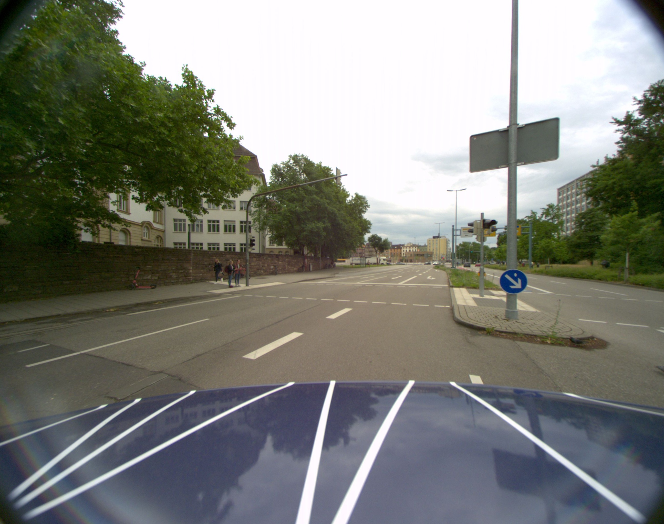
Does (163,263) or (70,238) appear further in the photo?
(163,263)

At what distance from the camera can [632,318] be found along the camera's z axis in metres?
7.00

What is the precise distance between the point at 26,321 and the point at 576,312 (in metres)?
16.9

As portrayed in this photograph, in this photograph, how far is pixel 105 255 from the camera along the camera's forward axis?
36.3 feet

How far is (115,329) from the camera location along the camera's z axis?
6139mm

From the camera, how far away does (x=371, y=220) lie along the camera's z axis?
42766 millimetres

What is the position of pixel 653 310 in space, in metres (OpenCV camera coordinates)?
(11.31, 1.61, 8.23)

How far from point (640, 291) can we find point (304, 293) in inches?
750

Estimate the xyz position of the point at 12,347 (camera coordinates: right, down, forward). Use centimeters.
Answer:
(-667, 173, 485)

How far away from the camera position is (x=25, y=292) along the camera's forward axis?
28.8ft

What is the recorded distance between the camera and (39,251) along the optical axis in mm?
9098

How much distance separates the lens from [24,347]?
492 centimetres

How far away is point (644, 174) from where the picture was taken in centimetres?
2131

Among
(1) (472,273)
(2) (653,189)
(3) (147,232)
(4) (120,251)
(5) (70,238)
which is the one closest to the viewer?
(5) (70,238)

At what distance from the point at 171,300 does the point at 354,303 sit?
807 centimetres

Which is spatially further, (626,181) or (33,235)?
(626,181)

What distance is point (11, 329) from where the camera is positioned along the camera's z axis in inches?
243

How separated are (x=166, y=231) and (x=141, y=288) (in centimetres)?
2683

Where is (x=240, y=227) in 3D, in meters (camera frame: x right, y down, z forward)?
(-14.35, -5.75, 36.03)

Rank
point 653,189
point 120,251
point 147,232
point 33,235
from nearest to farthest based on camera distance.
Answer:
1. point 33,235
2. point 120,251
3. point 653,189
4. point 147,232

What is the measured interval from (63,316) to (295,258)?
23315 mm

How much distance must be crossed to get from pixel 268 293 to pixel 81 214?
10493 mm

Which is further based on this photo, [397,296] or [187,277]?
[187,277]
